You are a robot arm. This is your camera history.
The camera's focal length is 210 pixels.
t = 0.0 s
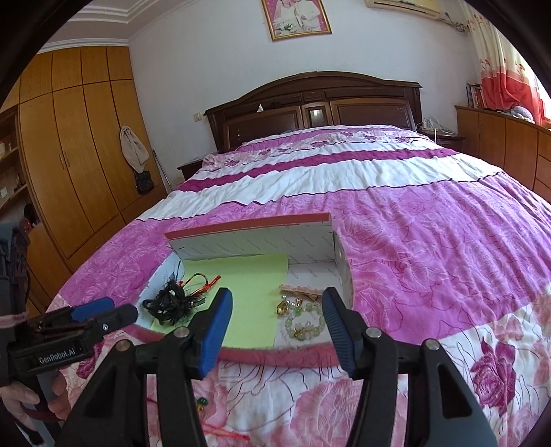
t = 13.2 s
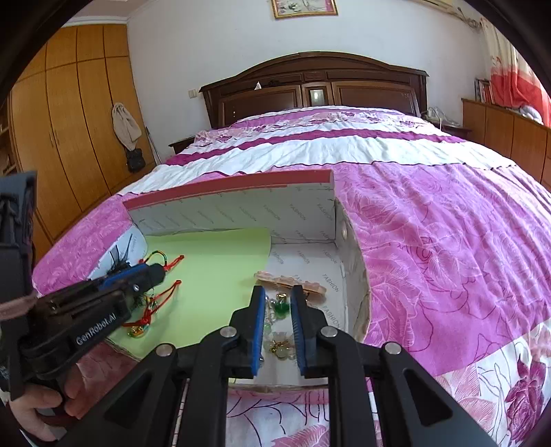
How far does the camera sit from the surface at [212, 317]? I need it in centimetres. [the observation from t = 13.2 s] 16.8 cm.
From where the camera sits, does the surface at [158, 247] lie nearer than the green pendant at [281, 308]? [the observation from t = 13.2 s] No.
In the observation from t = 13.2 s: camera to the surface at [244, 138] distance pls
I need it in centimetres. 95.6 cm.
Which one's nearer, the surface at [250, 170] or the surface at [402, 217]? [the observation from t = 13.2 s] The surface at [402, 217].
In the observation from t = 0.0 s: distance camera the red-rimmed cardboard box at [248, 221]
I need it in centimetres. 28.0 cm.
